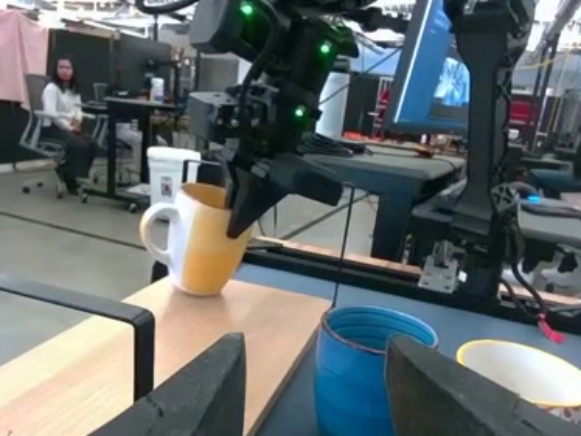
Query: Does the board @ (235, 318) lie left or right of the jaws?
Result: Left!
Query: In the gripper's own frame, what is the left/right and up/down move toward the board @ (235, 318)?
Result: It's 0.05 meters left and 0.16 meters down.
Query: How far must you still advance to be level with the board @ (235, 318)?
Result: About 0.35 meters along the axis.
